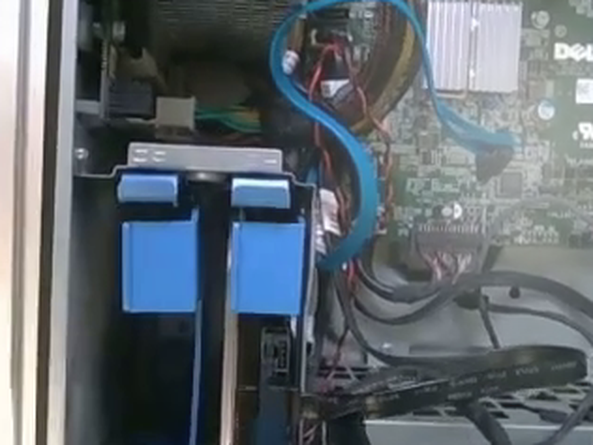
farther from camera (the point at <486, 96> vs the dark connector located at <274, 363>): the point at <486, 96>
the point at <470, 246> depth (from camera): 35.5 cm
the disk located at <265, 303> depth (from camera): 21.3 cm
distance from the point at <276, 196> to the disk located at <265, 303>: 3.1 cm
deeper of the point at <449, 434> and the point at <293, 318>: the point at <449, 434>
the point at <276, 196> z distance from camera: 20.9 cm
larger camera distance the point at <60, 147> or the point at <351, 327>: the point at <351, 327>
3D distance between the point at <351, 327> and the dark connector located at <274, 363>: 13.9 cm
